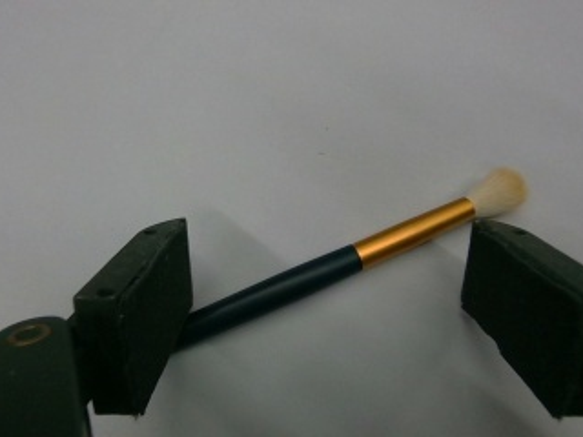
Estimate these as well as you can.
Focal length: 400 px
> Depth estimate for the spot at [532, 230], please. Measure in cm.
about 10.9 cm
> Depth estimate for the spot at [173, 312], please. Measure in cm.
about 8.0 cm
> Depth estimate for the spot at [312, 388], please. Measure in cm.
about 9.3 cm
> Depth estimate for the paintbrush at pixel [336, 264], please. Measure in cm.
about 10.2 cm
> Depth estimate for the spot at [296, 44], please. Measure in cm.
about 13.7 cm
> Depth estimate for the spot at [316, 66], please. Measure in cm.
about 13.3 cm
